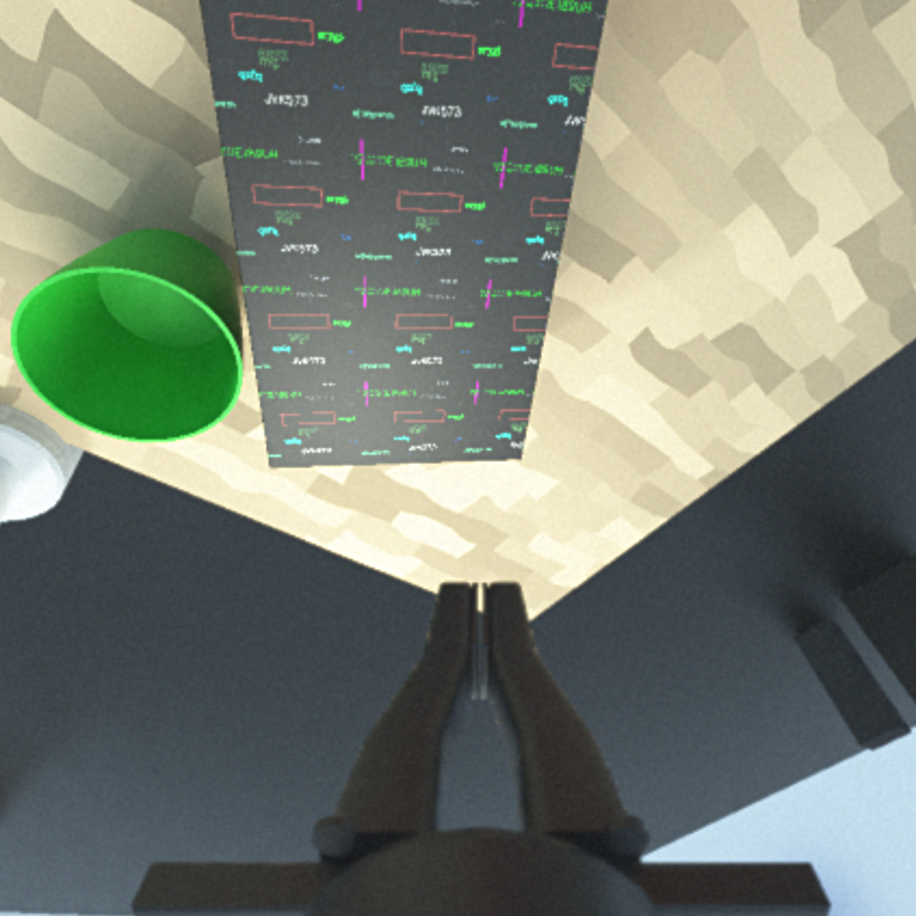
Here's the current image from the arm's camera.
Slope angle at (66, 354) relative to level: 81 degrees
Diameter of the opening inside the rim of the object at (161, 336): 9.5 centimeters
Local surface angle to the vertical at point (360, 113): 90 degrees
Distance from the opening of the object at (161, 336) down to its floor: 7.3 centimeters
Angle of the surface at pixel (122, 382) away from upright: 10 degrees
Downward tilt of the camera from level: 47 degrees
